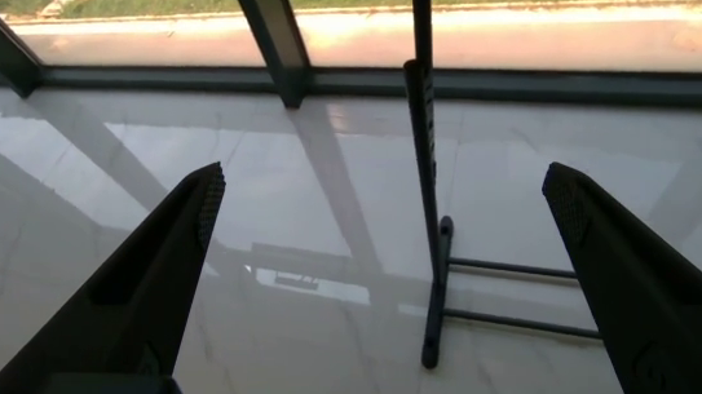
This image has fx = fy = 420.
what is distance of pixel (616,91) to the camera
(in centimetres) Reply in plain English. The camera sees pixel (616,91) at a depth of 100.1 cm.
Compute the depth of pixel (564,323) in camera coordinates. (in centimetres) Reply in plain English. In this image, the depth of pixel (564,323) is roughly 82.1 cm.
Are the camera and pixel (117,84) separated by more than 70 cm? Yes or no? yes
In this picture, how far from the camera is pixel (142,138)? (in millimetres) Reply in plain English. In camera coordinates, pixel (142,138) has a depth of 1245 mm.
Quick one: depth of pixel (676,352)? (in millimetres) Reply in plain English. Pixel (676,352) has a depth from the camera of 140 mm.
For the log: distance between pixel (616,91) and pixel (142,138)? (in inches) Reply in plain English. Straight-line distance, pixel (616,91) to pixel (142,138): 50.5 in.
